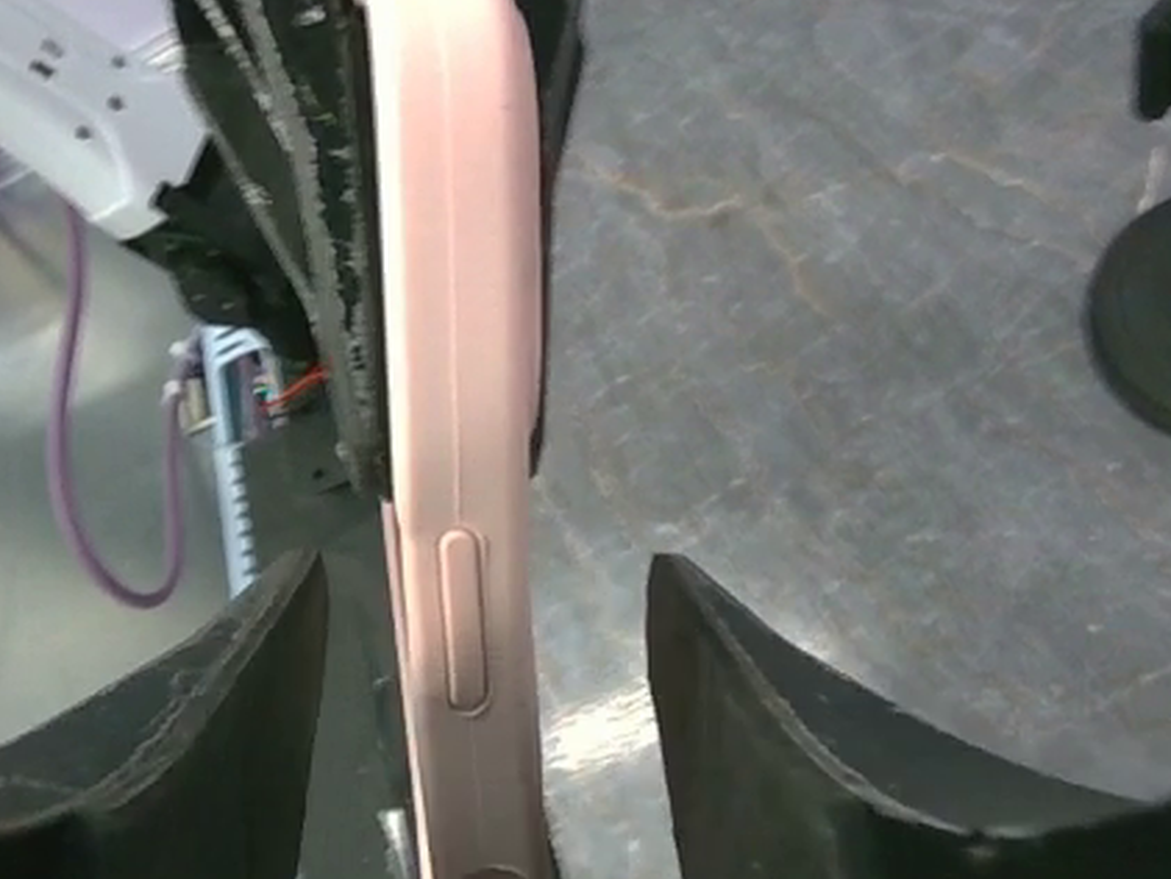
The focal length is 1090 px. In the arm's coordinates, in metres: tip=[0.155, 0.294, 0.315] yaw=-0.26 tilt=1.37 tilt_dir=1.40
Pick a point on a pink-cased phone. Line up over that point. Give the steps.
Pink-cased phone: at (454, 93)
Going straight down, the gripper lands at: (487, 582)
Offset right in the image ≈ 0.029 m, ignoring height (the point only appears left of the landing spot because of the viewpoint)
Offset up in the image ≈ 0.012 m
Image right, in the arm's axes = (cos(yaw), sin(yaw)) = (cos(-0.26), sin(-0.26)) = (0.966, -0.257)
Image up, in the arm's axes = (-sin(yaw), cos(yaw)) = (0.257, 0.966)
Move = offset right × image right + offset up × image up = 0.029 × (0.966, -0.257) + 0.012 × (0.257, 0.966) = (0.031, 0.004) m
New position = tip + move = (0.155, 0.294) + (0.031, 0.004) = (0.186, 0.298) m
Distance to move = √(0.031² + 0.004²) = 0.031 m
Already lined up (within 0.02 m)? 0.031 ≥ 0.02, so no
